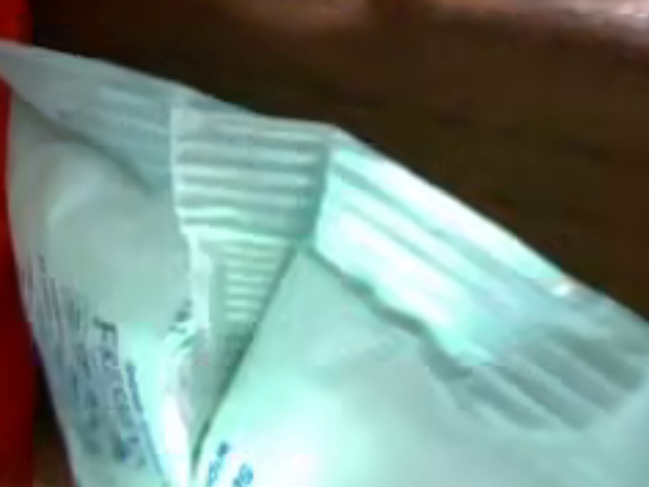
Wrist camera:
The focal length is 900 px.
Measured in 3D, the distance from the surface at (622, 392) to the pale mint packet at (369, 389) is 19 mm.
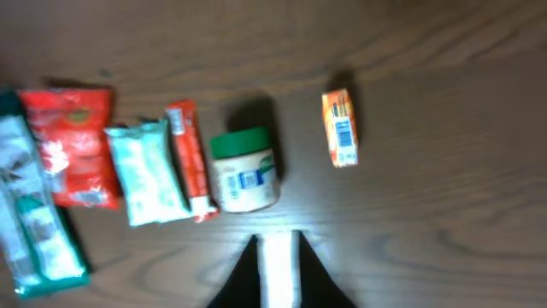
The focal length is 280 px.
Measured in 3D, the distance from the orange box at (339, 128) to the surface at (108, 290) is 415 mm.
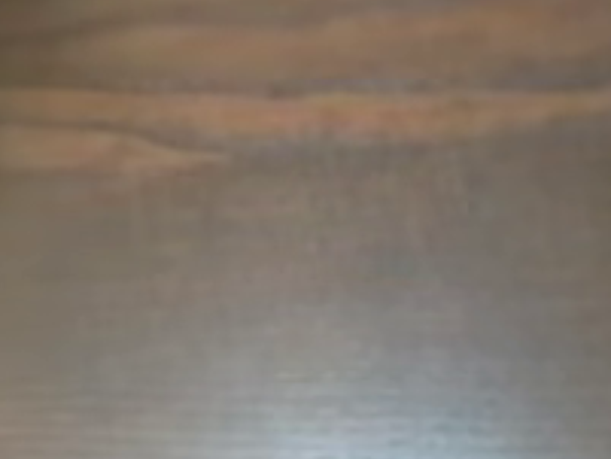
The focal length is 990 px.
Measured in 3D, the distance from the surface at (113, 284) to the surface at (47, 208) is 40 mm.
